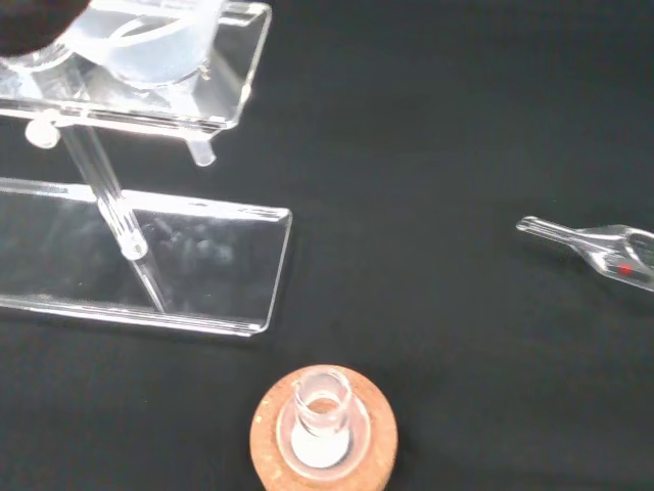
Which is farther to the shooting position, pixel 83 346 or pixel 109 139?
pixel 109 139

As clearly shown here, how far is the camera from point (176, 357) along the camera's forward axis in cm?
39.3

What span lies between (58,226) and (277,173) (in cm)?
16.0

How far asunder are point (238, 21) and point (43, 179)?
256mm

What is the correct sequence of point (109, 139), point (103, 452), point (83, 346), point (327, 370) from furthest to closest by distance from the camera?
point (109, 139) → point (83, 346) → point (103, 452) → point (327, 370)

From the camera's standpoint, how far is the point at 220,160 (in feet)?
1.573

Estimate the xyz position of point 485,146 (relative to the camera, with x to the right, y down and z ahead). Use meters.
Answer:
(0.121, -0.077, 0.484)

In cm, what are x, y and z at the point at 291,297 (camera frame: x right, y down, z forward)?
(-2.5, 3.4, 41.5)

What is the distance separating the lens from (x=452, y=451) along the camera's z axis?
1.183 feet

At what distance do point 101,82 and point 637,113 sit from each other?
1.362 ft

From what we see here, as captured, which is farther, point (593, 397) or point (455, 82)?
point (455, 82)

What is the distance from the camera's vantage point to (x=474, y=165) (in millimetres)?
474

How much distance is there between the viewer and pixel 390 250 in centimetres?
43.4

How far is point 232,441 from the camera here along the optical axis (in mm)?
365

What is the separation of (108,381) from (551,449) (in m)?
0.266

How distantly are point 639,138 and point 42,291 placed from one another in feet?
1.475

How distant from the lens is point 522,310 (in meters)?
0.409

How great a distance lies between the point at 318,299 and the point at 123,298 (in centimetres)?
12.9

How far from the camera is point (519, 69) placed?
530 millimetres

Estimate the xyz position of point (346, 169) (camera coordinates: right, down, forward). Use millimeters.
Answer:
(13, -59, 474)

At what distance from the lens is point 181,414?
1.226 feet

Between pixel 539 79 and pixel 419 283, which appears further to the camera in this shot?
pixel 539 79

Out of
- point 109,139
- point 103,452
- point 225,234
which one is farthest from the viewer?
point 109,139
